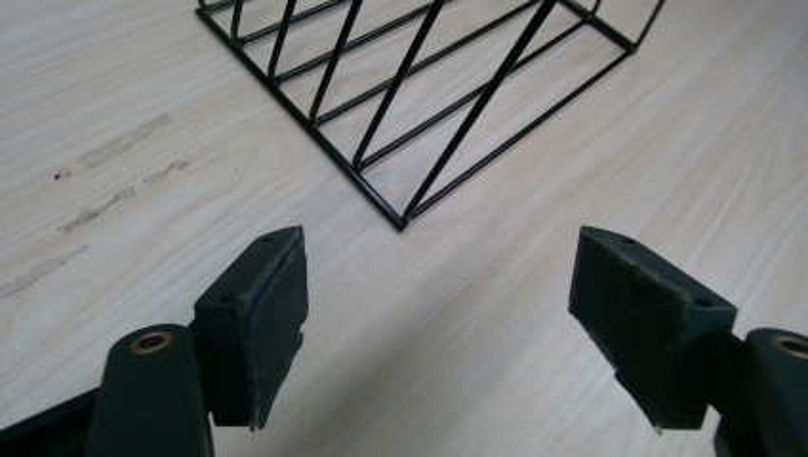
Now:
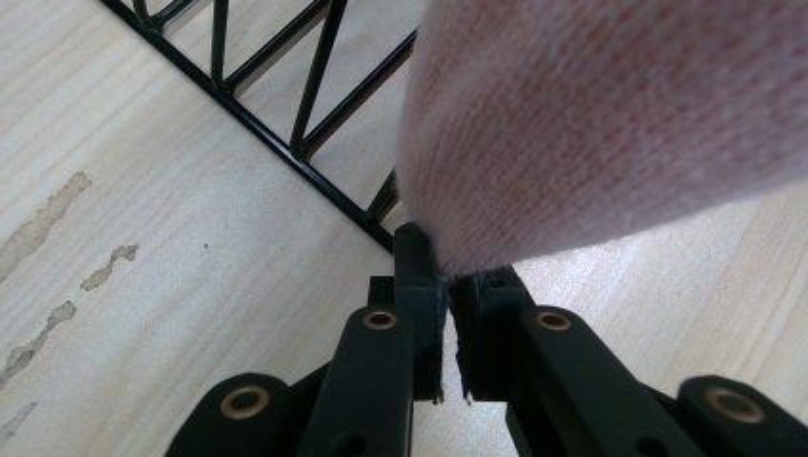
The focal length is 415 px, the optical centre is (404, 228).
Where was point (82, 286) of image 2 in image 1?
[145, 180]
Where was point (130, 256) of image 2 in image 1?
[182, 167]
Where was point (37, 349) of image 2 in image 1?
[100, 212]
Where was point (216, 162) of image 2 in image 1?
[257, 123]
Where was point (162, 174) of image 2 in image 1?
[219, 124]
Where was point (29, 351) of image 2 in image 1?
[95, 213]
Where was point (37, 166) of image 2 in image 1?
[139, 107]
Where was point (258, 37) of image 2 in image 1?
[302, 60]
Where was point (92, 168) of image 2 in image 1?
[173, 114]
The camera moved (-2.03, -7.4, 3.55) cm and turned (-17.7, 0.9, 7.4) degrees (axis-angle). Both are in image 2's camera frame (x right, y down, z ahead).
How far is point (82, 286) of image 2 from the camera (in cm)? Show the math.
Match in image 1: (145, 180)
Lens distortion: small
Without the rotation = (145, 180) rotated by (17.7, -0.9, -7.4) degrees = (103, 79)
Shift in y = 79 - 286 = -207 px
Pixels from centre = 79 - 228 = -149 px
Depth = (focal length × move down - pixels from centre × move ahead) / shift = (415 × (-7.4) - (-149) × 3.55) / (-207) = (-3071 - (-528.95)) / (-207) = -2542.05 / (-207) = 12.3 cm
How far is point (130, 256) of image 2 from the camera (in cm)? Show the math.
Match in image 1: (182, 167)
Lens distortion: small
Without the rotation = (182, 167) rotated by (17.7, -0.9, -7.4) degrees = (138, 58)
Shift in y = 58 - 256 = -198 px
Pixels from centre = 58 - 228 = -170 px
Depth = (focal length × move down - pixels from centre × move ahead) / shift = (415 × (-7.4) - (-170) × 3.55) / (-198) = (-3071 - (-603.5)) / (-198) = -2467.5 / (-198) = 12.5 cm
